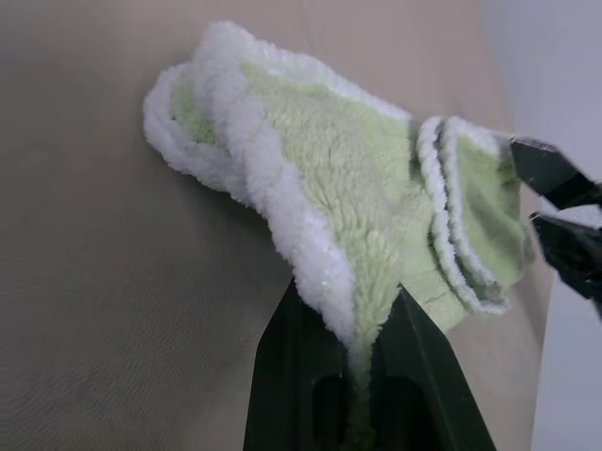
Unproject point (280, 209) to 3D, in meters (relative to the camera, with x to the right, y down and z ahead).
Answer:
(-0.003, -0.003, 0.063)

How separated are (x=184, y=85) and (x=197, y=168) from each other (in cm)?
2.1

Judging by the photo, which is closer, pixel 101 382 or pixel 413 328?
pixel 413 328

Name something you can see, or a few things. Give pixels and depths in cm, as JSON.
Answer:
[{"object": "towel", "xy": [358, 188], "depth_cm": 7.0}, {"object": "beige bench", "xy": [112, 311], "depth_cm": 9.6}]

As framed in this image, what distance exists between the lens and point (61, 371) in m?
0.086

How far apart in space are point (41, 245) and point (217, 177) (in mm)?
44

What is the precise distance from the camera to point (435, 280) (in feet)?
0.491

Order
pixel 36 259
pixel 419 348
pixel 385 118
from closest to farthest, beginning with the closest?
pixel 419 348
pixel 36 259
pixel 385 118

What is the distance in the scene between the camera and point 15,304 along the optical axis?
0.266ft

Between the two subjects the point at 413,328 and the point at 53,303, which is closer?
the point at 413,328

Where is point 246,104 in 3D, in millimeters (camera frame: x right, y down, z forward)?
(-11, -24, 74)

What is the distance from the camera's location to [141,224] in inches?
4.07

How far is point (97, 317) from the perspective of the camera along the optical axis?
0.093m

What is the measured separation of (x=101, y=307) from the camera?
0.308 ft

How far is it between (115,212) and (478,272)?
14.3 centimetres

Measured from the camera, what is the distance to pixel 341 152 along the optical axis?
7.4 cm

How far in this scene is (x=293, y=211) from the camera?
62 millimetres

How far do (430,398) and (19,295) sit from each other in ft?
0.286
